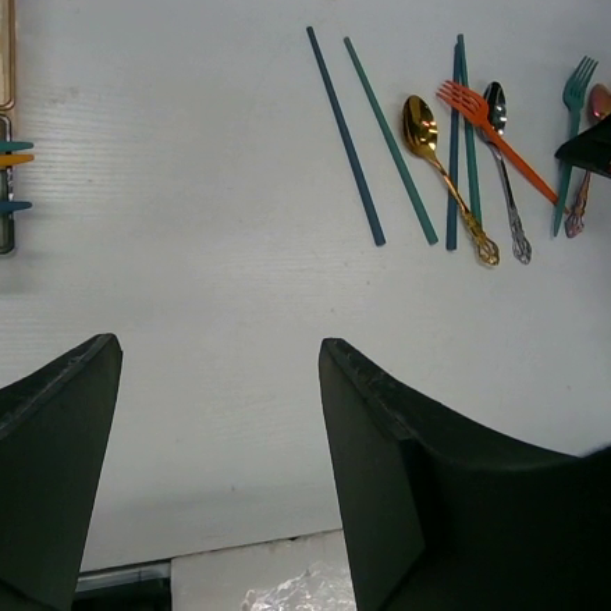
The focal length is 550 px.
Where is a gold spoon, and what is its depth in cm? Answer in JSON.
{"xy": [419, 127], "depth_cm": 44.4}
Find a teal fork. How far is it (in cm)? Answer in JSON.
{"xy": [574, 92], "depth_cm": 51.8}
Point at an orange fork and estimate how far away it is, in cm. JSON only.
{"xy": [454, 95], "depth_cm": 47.4}
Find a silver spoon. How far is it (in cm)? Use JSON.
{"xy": [493, 95], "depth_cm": 47.0}
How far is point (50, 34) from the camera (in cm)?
37.6
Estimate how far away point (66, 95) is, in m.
0.38
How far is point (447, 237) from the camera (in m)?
0.47
